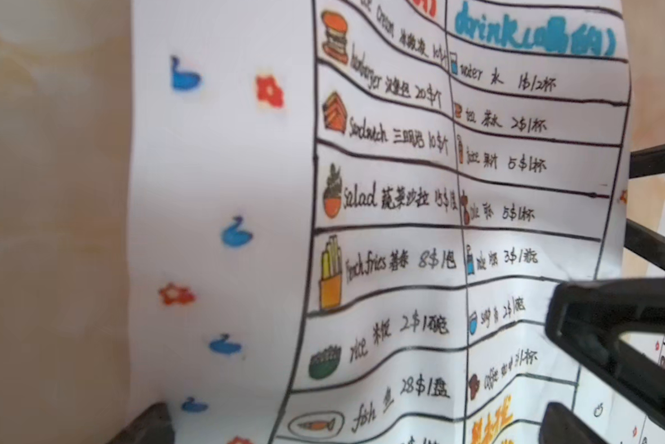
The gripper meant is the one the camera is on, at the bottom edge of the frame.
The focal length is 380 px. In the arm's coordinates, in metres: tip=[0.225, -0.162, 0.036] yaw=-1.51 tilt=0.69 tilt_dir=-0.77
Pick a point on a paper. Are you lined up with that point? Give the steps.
Paper: at (384, 79)
Going straight down, the gripper lands at: (350, 413)
Offset right in the image ≈ 0.010 m
Offset up in the image ≈ 0.082 m
Image right, in the arm's axes = (cos(yaw), sin(yaw)) = (cos(-1.51), sin(-1.51)) = (0.061, -0.998)
Image up, in the arm's axes = (-sin(yaw), cos(yaw)) = (0.998, 0.061)
Move = offset right * image right + offset up * image up = 0.010 * (0.061, -0.998) + 0.082 * (0.998, 0.061) = (0.082, -0.005) m
Target = tip + move = (0.225, -0.162) + (0.082, -0.005) = (0.307, -0.167) m
Distance to move = sqrt(0.082^2 + (-0.005)^2) = 0.082 m
Lined up (within 0.02 m)? 0.082 >= 0.02, so no
